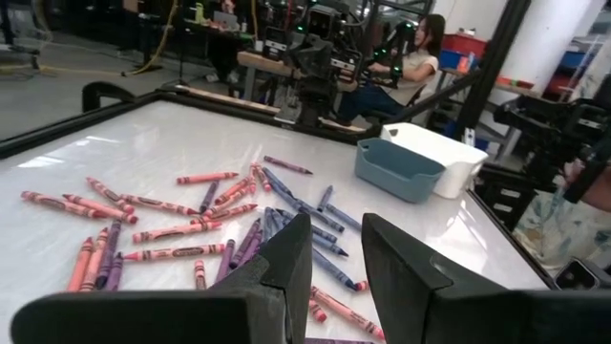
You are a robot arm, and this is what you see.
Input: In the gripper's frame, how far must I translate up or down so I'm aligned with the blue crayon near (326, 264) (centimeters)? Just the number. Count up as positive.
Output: -15.4
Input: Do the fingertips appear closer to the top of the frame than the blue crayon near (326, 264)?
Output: yes
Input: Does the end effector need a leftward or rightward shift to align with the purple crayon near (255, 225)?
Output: left
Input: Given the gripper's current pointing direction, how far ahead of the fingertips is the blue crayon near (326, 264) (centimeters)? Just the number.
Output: 18.8
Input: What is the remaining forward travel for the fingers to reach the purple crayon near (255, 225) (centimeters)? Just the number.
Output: 22.7
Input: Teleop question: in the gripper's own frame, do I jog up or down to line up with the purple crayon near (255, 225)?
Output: down
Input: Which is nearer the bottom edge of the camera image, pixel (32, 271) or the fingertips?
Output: pixel (32, 271)
